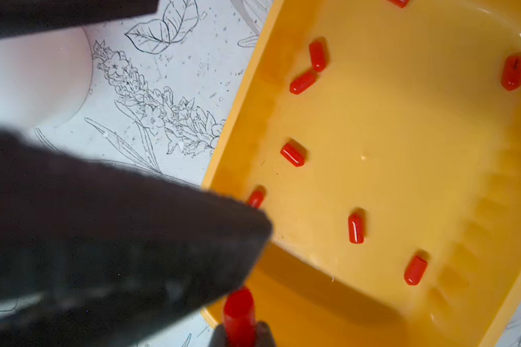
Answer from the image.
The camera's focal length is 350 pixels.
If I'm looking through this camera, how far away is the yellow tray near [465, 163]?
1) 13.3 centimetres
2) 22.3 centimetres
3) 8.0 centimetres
2
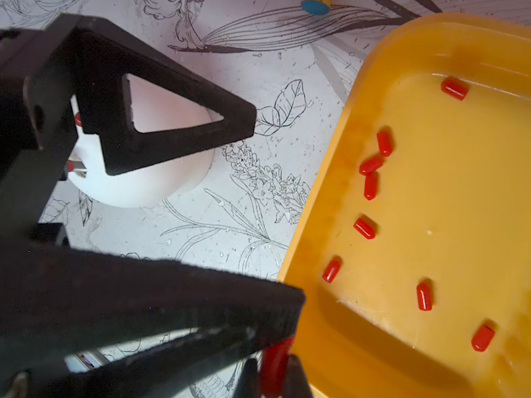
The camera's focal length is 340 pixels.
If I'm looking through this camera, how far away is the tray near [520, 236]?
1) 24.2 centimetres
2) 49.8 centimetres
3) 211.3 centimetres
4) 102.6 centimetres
1
